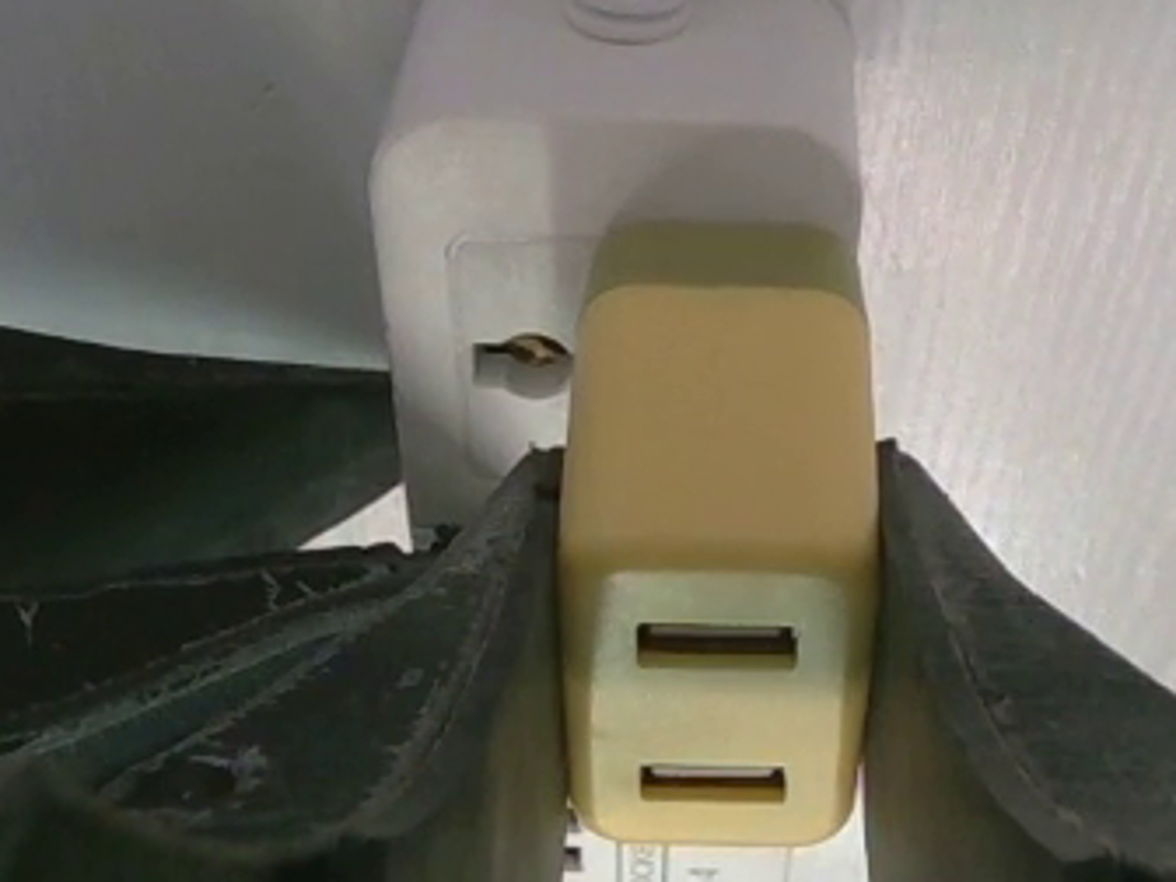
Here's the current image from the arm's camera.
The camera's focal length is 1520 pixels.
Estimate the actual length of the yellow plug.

0.056 m

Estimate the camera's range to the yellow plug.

0.120 m

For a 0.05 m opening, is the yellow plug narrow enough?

yes

